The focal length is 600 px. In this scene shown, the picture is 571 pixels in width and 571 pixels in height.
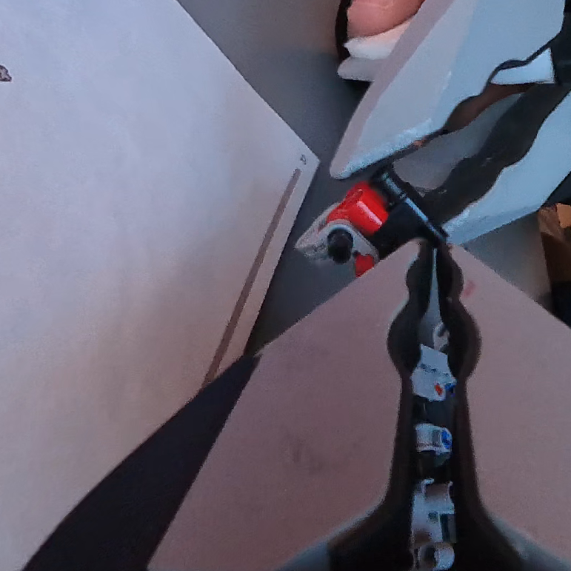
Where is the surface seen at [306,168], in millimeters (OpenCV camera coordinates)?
(10, -41, 217)

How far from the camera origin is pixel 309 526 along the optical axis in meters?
0.070

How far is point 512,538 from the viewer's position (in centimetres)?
6.3

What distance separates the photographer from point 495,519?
6.6cm

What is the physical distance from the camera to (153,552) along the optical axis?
0.072 meters

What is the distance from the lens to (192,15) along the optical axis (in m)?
0.205

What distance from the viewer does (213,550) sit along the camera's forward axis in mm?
70

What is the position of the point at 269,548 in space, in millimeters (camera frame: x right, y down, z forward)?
(-1, 30, 69)

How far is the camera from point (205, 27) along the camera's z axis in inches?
8.16

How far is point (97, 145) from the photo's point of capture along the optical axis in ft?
0.513

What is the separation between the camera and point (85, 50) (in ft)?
0.542
